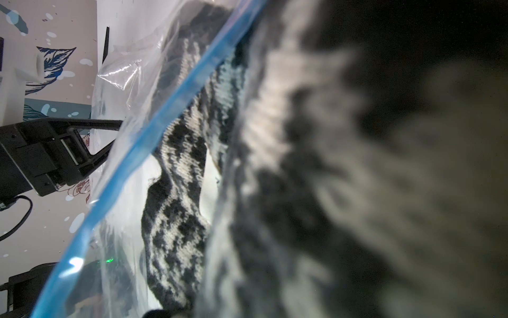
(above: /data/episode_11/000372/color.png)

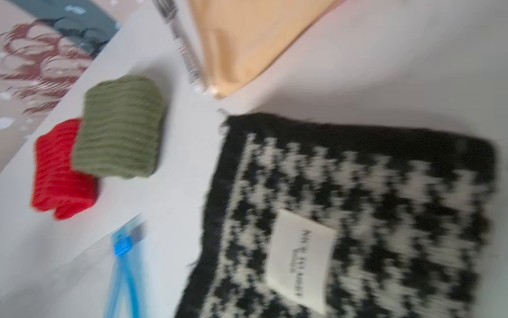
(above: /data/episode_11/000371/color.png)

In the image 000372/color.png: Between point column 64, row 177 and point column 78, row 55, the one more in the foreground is point column 64, row 177.
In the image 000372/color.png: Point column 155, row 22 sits 21.9 centimeters from the camera.
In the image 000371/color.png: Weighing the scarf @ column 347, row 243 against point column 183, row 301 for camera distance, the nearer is the scarf @ column 347, row 243.
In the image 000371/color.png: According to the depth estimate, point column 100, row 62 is 48.6 centimeters from the camera.
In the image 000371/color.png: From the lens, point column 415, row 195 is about 14.6 centimeters away.
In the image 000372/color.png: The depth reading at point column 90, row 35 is 51.4 centimeters.
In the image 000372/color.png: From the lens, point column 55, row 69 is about 48.2 centimeters away.
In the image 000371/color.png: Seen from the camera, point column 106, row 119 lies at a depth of 33.6 centimeters.
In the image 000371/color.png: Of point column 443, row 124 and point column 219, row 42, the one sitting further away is point column 219, row 42.
